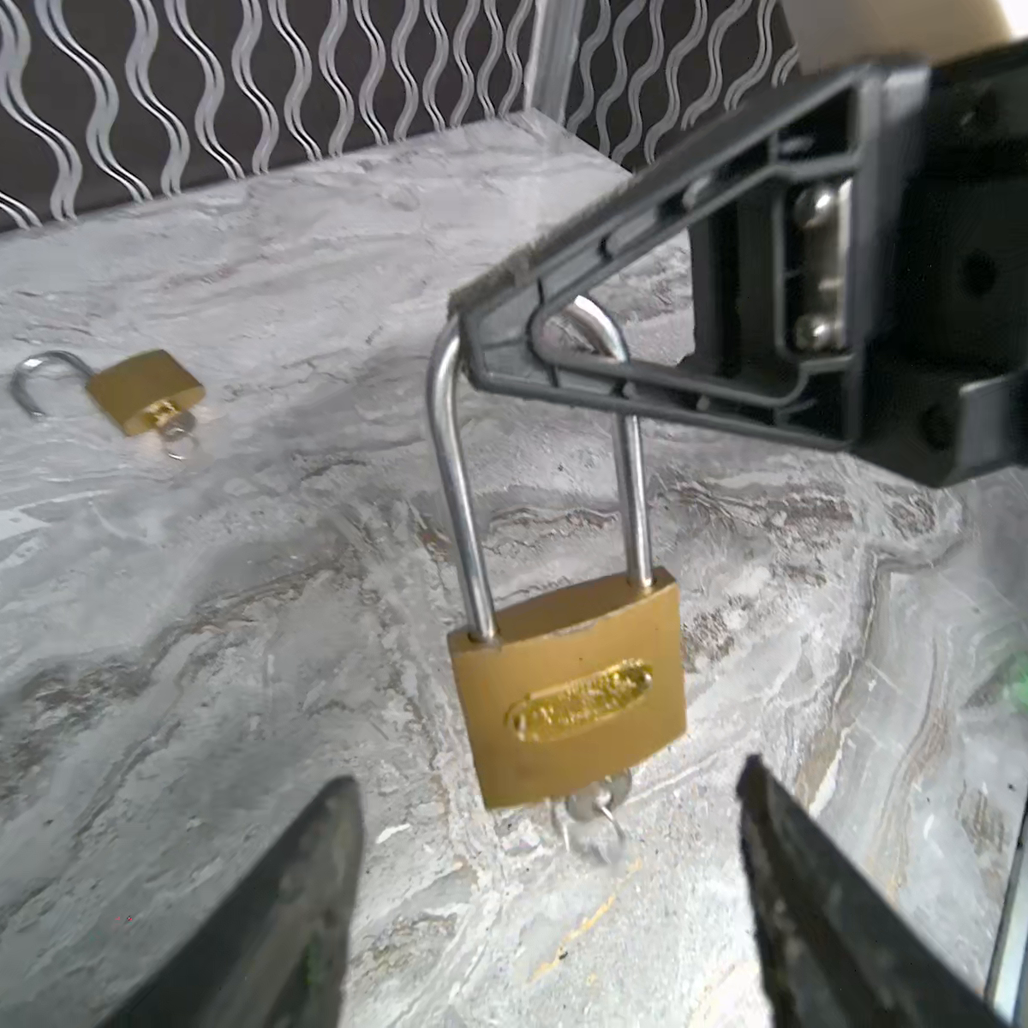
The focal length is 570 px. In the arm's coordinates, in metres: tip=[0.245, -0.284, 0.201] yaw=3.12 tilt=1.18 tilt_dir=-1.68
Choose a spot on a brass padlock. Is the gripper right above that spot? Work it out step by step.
Brass padlock: pixel (571, 690)
Going straight down, the gripper lands at: (458, 929)
Offset right in the image ≈ 0.007 m
Offset up in the image ≈ 0.025 m
Image right, in the arm's axes = (cos(yaw), sin(yaw)) = (cos(3.12), sin(3.12)) = (-1.000, 0.022)
Image up, in the arm's axes = (-sin(yaw), cos(yaw)) = (-0.022, -1.000)
Move = offset right × image right + offset up × image up = 0.007 × (-1.000, 0.022) + 0.025 × (-0.022, -1.000) = (-0.008, -0.025) m
Target = tip + move = (0.245, -0.284) + (-0.008, -0.025) = (0.237, -0.309) m
Length of the move = √((-0.008)² + (-0.025)²) = 0.026 m
Lined up (within 0.02 m)? 0.026 ≥ 0.02, so no
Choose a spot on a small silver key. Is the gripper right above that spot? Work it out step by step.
Small silver key: pixel (588, 808)
Going straight down, the gripper lands at: (458, 929)
Offset right in the image ≈ 0.057 m
Offset up in the image ≈ 0.043 m
Image right, in the arm's axes = (cos(yaw), sin(yaw)) = (cos(3.12), sin(3.12)) = (-1.000, 0.022)
Image up, in the arm's axes = (-sin(yaw), cos(yaw)) = (-0.022, -1.000)
Move = offset right × image right + offset up × image up = 0.057 × (-1.000, 0.022) + 0.043 × (-0.022, -1.000) = (-0.058, -0.042) m
Target = tip + move = (0.245, -0.284) + (-0.058, -0.042) = (0.187, -0.326) m
Length of the move = √((-0.058)² + (-0.042)²) = 0.072 m
Lined up (within 0.02 m)? 0.072 ≥ 0.02, so no
